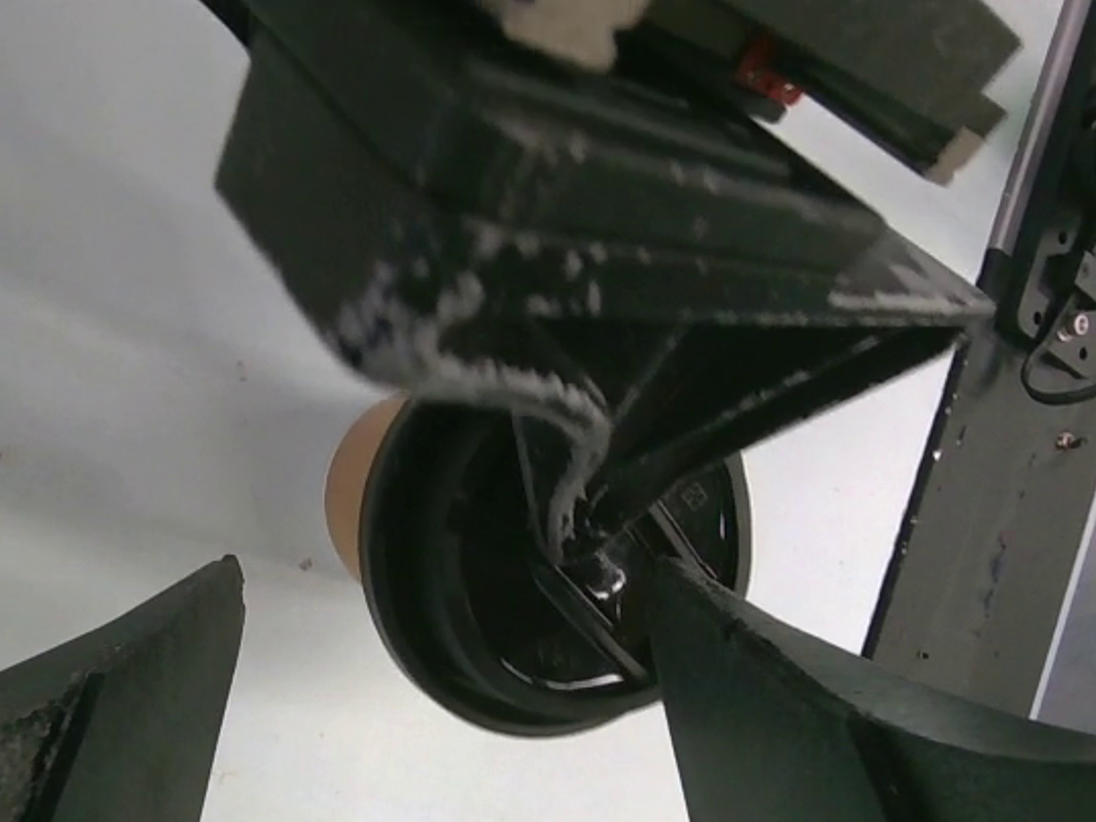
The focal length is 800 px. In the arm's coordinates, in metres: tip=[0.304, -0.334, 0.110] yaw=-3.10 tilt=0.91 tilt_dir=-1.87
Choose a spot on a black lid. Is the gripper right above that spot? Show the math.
Black lid: pixel (486, 606)
Spot straight below the gripper: (441, 582)
Error right in the image ≈ 0.007 m
Error up in the image ≈ -0.004 m
Image right, in the arm's axes = (cos(yaw), sin(yaw)) = (cos(-3.10), sin(-3.10)) = (-0.999, -0.042)
Image up, in the arm's axes = (-sin(yaw), cos(yaw)) = (0.042, -0.999)
Move = error right × image right + error up × image up = 0.007 × (-0.999, -0.042) + (-0.004) × (0.042, -0.999) = (-0.007, 0.004) m
New position = tip + move = (0.304, -0.334) + (-0.007, 0.004) = (0.297, -0.330) m
Length of the move = √((-0.007)² + 0.004²) = 0.008 m
Lined up (within 0.02 m)? 0.008 < 0.02, so yes
